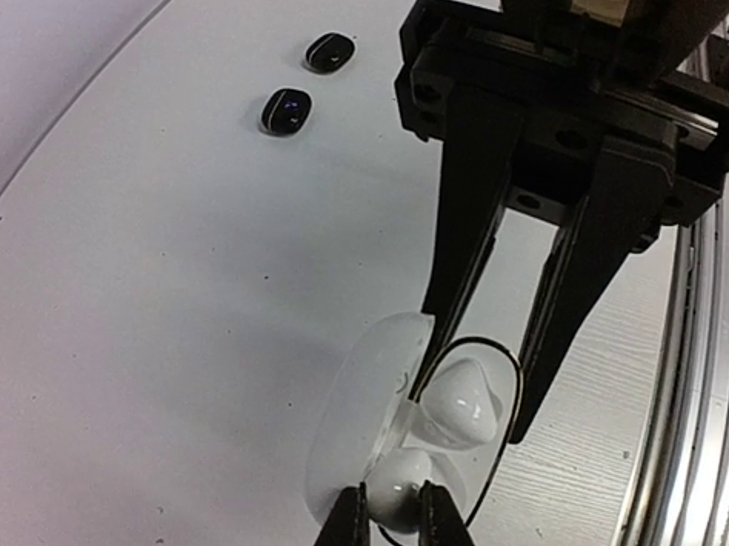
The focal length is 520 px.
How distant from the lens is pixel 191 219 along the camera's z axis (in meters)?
0.483

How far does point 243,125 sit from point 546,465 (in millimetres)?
435

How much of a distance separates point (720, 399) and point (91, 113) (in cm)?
72.9

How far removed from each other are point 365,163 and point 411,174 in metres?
0.046

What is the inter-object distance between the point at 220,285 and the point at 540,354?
372 millimetres

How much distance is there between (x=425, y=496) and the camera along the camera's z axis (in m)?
0.088

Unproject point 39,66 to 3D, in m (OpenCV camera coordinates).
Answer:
(-0.398, -0.240, 0.517)

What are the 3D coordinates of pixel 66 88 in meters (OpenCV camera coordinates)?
(-0.388, -0.230, 0.574)

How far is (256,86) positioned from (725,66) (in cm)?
55.3

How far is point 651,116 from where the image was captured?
112 millimetres

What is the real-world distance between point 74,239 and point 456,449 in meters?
0.495

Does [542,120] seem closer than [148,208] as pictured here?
Yes

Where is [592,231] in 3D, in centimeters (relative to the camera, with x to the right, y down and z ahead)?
(5.3, -0.9, 11.4)

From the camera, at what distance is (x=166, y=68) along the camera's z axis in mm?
583

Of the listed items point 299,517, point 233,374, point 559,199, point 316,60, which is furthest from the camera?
point 316,60

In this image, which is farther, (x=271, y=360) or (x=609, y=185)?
(x=271, y=360)

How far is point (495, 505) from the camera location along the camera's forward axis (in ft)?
1.174

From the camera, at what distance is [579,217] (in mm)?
117

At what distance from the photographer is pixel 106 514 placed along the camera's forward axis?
0.366 m

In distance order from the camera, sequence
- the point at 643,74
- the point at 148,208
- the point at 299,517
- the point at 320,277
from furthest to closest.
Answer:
1. the point at 148,208
2. the point at 320,277
3. the point at 299,517
4. the point at 643,74

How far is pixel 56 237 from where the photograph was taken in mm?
484

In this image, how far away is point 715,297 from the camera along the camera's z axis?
1.344ft

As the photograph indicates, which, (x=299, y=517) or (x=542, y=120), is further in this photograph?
(x=299, y=517)
